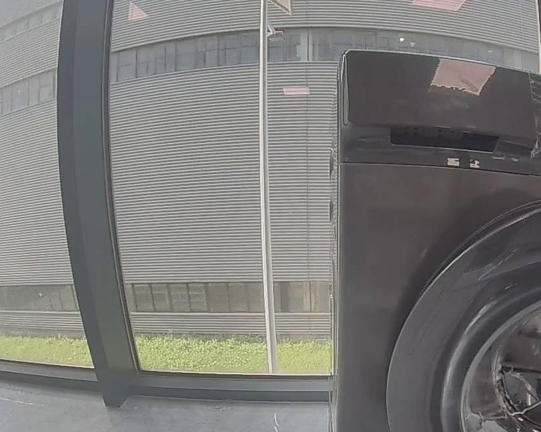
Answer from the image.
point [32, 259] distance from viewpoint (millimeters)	1111
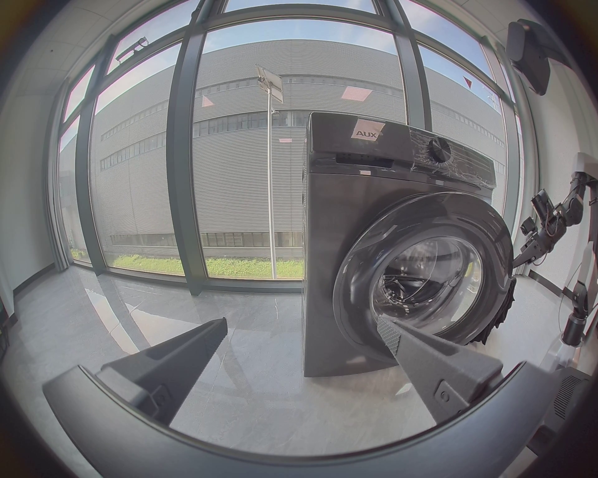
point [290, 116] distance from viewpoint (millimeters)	752
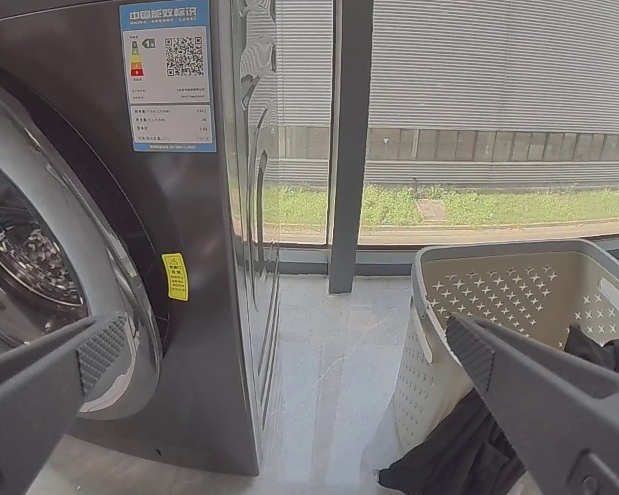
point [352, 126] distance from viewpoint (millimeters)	700
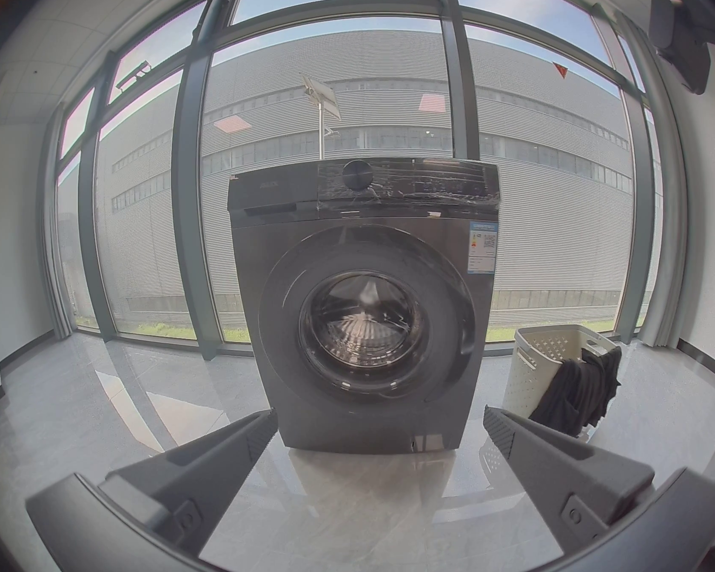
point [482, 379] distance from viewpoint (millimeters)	886
